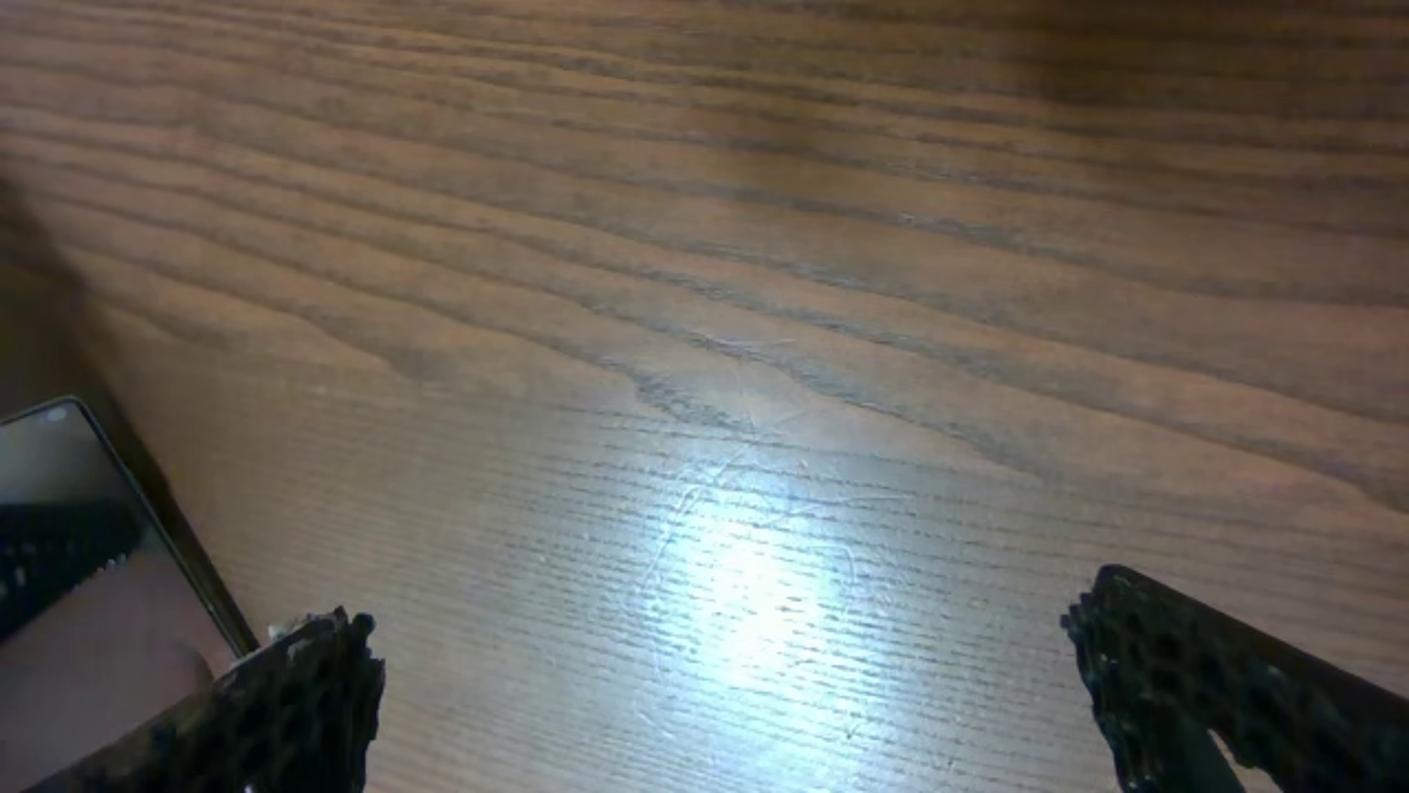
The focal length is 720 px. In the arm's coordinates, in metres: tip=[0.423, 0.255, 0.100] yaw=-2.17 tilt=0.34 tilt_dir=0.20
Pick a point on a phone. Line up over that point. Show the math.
Phone: pixel (124, 628)
Spot straight below the gripper: (796, 450)
Gap right in the picture ≈ -0.241 m
Gap up in the picture ≈ -0.081 m
Picture right, in the arm's axes = (cos(yaw), sin(yaw)) = (cos(-2.17), sin(-2.17)) = (-0.564, -0.826)
Picture up, in the arm's axes = (-sin(yaw), cos(yaw)) = (0.826, -0.564)
Move = gap right * picture right + gap up * picture up = -0.241 * (-0.564, -0.826) + (-0.081) * (0.826, -0.564) = (0.069, 0.245) m
Target = tip + move = (0.423, 0.255) + (0.069, 0.245) = (0.492, 0.500) m
Distance to move = sqrt(0.069^2 + 0.245^2) = 0.255 m
Lined up already (within 0.02 m)? 0.255 >= 0.02, so no
